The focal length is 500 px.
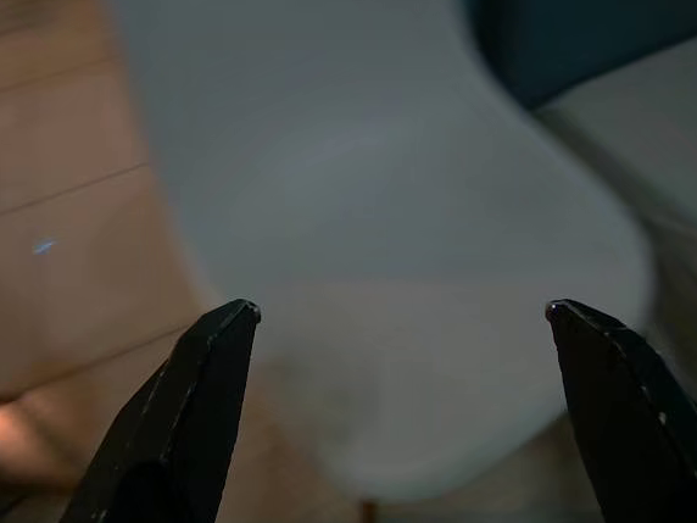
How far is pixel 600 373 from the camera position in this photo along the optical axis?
88 mm

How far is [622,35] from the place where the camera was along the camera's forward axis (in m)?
0.835

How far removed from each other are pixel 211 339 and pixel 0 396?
3.470 ft

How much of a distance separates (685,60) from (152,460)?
1.136 meters

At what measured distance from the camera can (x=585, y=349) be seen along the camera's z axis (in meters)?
0.096

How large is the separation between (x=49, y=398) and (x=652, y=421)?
105.6cm

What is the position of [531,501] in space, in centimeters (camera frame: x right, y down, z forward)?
(31.0, 40.5, 82.4)

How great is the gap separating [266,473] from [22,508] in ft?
1.285

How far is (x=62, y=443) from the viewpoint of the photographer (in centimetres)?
87.3

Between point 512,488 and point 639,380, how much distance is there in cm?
87.4

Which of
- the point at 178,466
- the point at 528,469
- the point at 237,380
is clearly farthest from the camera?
the point at 528,469

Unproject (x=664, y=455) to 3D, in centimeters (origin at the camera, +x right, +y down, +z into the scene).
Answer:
(4.5, 2.7, 6.8)

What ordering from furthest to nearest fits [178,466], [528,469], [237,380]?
1. [528,469]
2. [237,380]
3. [178,466]

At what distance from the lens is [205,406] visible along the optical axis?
8.1 centimetres

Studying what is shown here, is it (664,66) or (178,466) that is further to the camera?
(664,66)

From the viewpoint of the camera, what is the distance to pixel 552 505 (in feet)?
2.687

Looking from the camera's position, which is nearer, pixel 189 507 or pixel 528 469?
pixel 189 507

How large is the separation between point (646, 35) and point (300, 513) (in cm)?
100.5

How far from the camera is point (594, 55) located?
2.805 feet

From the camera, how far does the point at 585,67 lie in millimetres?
872

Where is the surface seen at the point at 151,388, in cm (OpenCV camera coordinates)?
(-3.2, 2.1, 8.2)

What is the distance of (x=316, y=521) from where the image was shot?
2.684ft
